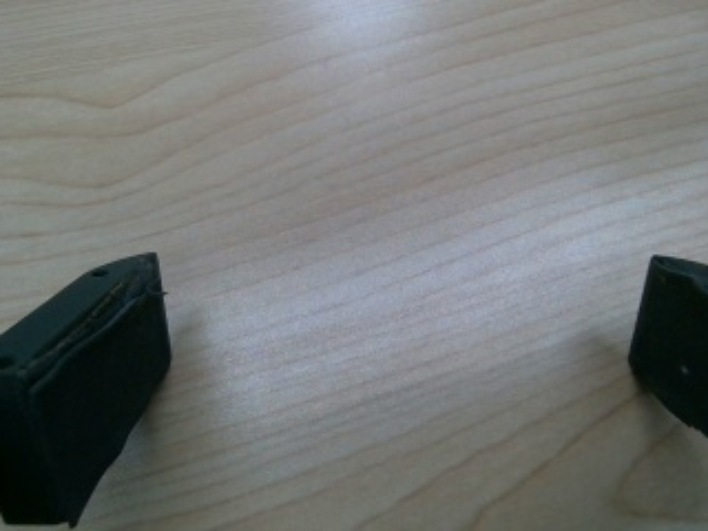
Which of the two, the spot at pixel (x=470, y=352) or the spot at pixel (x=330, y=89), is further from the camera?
The spot at pixel (x=330, y=89).
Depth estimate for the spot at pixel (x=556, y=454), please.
0.09 m, roughly.
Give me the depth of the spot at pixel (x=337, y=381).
About 0.09 m.
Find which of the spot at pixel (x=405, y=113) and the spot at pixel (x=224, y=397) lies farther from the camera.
The spot at pixel (x=405, y=113), by depth.
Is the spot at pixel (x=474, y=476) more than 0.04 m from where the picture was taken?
yes
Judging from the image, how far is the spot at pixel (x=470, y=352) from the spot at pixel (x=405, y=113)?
I get 0.06 m.
